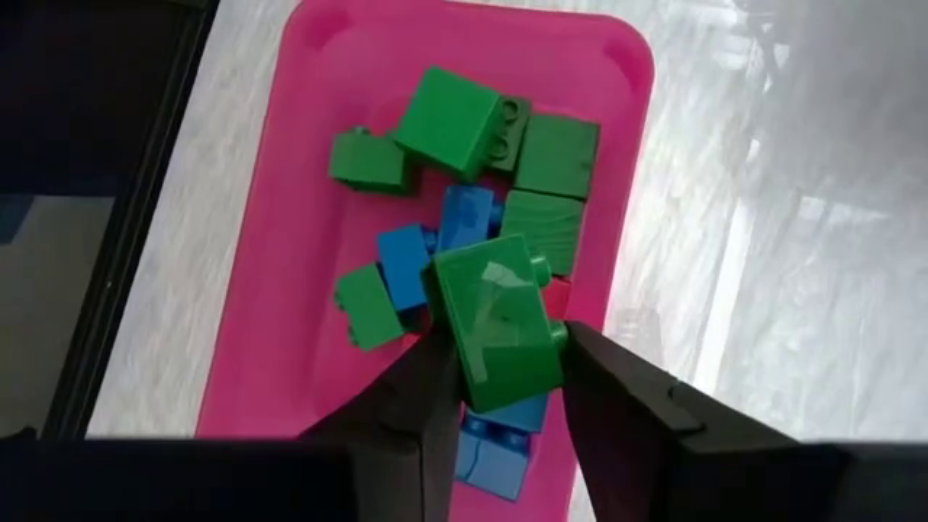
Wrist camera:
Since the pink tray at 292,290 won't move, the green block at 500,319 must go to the left in the image to meet it.
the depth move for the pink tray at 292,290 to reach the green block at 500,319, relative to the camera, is closer
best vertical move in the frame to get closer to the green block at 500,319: up
